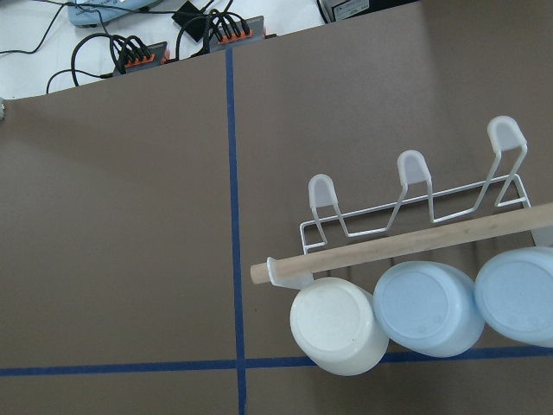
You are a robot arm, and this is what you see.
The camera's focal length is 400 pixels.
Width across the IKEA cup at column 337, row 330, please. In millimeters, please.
Around 55 mm.

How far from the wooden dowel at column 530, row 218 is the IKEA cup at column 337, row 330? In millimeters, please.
Around 137 mm.

